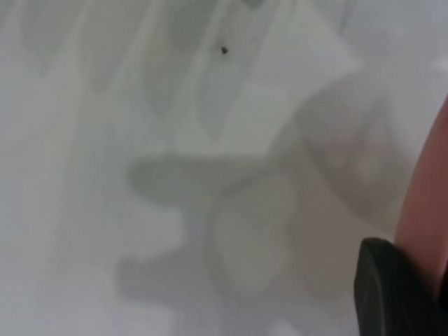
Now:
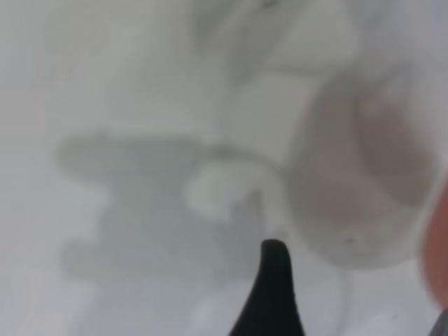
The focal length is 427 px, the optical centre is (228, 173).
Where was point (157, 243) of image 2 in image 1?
out of view
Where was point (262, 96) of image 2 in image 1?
[235, 152]
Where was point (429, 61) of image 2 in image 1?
[402, 44]
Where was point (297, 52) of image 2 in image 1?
[255, 93]
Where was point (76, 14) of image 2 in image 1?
[23, 146]
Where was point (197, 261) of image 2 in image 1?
out of view
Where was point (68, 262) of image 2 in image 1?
out of view
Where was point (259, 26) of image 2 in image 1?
[206, 84]
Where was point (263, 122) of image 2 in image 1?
[245, 178]
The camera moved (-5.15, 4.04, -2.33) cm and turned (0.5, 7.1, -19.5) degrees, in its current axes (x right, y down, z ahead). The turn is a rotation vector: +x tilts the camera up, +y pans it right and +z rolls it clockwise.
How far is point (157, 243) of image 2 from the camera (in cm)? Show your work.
In image 1: out of view, so can't triangulate
Depth ~ 29.9 cm
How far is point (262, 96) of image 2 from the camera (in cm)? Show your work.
In image 1: (235, 152)
Lens distortion: small
With the camera's turn undone = (235, 152) rotated by (-0.5, -7.1, 19.5) degrees = (189, 150)
Disparity in x = 189 - 262 = -73 px
Pixels from centre = 189 - 228 = -39 px
Depth = (focal length * move right - pixels from centre * move ahead) / disparity = (427 * (-5.15) - (-39) * (-2.33)) / (-73) = (-2199.05 - 90.87) / (-73) = -2289.92 / (-73) = 31.4 cm
